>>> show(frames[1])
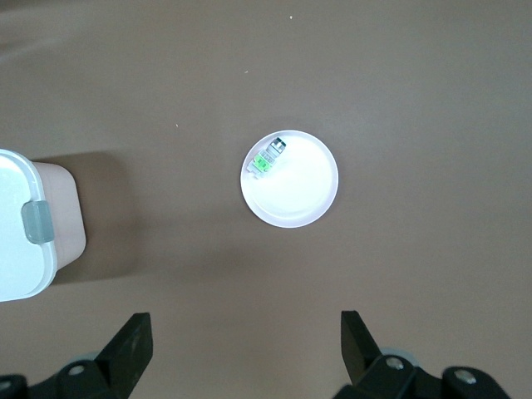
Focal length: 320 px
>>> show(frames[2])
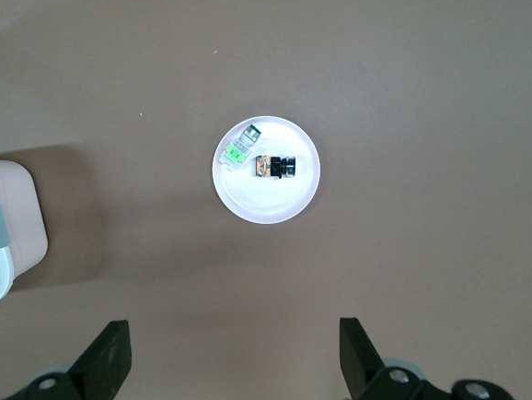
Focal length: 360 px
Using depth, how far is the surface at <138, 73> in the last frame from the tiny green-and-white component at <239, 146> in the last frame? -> 216 millimetres
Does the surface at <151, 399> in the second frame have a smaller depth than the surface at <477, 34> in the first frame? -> no
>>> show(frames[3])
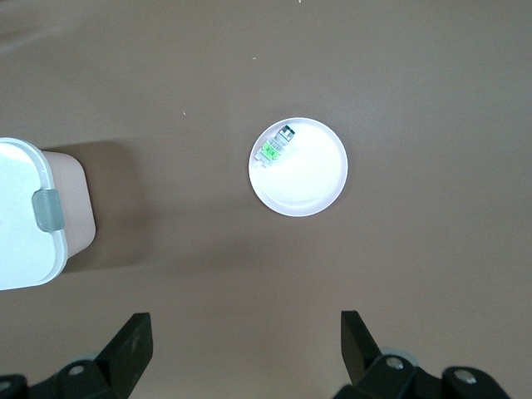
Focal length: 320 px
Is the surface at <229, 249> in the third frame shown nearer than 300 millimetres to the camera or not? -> no
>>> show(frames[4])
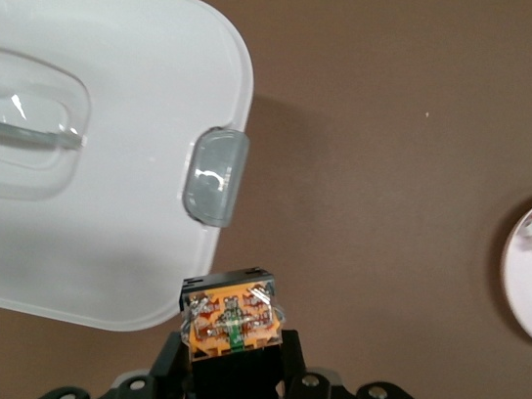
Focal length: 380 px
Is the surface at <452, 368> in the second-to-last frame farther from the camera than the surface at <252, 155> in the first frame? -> no
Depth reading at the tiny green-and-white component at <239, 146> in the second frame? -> 592 millimetres
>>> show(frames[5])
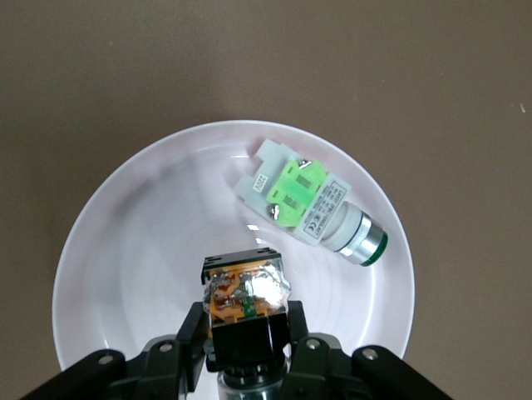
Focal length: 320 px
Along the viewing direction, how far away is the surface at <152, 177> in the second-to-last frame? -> 250 millimetres
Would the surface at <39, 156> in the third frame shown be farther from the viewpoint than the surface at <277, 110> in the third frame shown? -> no
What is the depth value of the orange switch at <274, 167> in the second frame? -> 601 millimetres
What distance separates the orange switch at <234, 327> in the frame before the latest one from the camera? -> 128 millimetres
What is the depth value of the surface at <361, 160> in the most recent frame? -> 191 millimetres
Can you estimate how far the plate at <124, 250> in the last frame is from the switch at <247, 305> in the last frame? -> 73 millimetres
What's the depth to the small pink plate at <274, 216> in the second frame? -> 628 millimetres
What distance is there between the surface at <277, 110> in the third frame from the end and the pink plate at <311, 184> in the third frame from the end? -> 152 millimetres
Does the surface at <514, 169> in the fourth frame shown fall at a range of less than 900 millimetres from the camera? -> yes
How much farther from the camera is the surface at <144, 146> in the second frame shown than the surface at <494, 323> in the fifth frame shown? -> 412 millimetres
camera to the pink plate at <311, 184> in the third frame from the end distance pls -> 613 millimetres
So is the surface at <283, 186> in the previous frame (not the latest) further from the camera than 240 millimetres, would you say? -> yes
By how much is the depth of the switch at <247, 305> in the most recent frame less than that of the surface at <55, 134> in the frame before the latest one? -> 117 millimetres
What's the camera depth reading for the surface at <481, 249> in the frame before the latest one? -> 424 millimetres
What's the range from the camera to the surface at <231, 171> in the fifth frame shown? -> 170 millimetres
